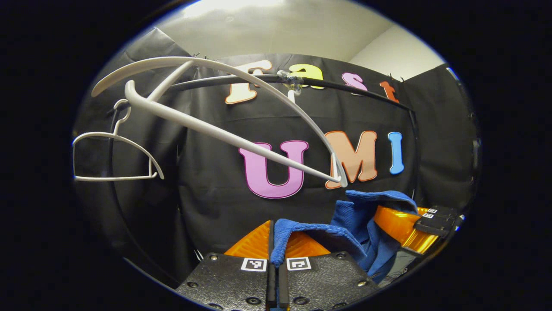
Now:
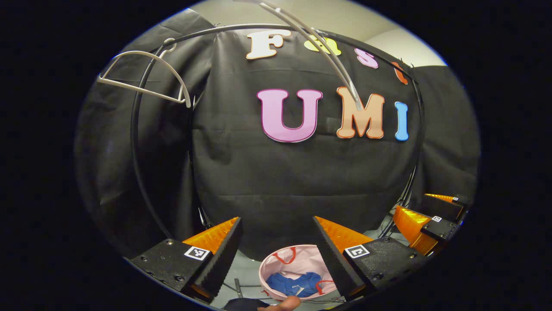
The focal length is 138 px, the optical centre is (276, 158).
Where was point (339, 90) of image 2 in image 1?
[326, 136]
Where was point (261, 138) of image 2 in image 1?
[248, 194]
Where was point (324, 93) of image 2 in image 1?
[310, 143]
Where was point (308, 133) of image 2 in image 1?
[295, 188]
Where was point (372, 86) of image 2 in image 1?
[363, 120]
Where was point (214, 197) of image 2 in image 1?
[208, 246]
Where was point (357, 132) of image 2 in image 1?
[348, 179]
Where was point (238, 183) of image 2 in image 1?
[229, 236]
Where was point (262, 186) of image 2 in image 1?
hidden
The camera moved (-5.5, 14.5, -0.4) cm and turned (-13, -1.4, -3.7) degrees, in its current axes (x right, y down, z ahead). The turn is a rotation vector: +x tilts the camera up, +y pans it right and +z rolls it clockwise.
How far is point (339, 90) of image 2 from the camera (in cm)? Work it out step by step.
Match in image 1: (326, 136)
Lens distortion: too large to triangulate
Depth ≈ 53.9 cm
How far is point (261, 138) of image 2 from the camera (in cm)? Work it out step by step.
Match in image 1: (248, 194)
Lens distortion: too large to triangulate
Depth ≈ 60.5 cm
